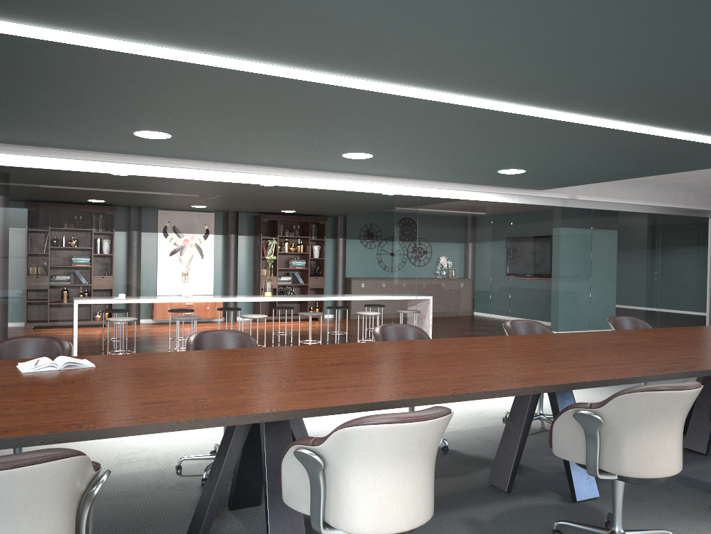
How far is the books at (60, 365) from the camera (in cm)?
267.5
